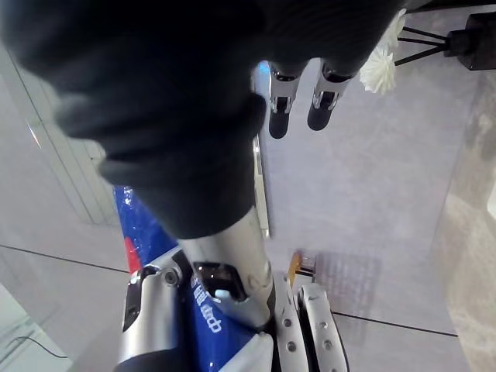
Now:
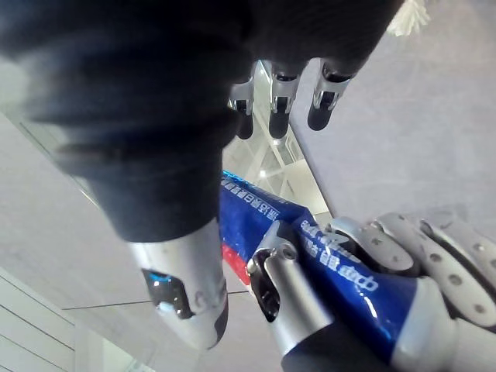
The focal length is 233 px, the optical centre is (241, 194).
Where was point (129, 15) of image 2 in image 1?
on the gripper
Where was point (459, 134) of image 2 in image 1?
[395, 198]
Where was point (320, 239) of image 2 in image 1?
moved
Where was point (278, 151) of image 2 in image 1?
hidden
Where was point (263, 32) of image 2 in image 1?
on the gripper
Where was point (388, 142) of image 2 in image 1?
[337, 184]
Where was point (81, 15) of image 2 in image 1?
on the gripper
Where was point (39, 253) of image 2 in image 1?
out of view
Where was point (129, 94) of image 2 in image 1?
on the gripper
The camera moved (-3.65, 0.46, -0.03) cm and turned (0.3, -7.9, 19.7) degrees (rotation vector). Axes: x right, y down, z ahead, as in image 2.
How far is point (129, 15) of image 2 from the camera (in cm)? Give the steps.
In image 1: it moves with the camera, so can't triangulate
Estimated depth ≈ 3.8 cm
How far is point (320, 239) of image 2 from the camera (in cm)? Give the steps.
In image 1: it moved, so can't triangulate
Estimated depth ≈ 11.5 cm
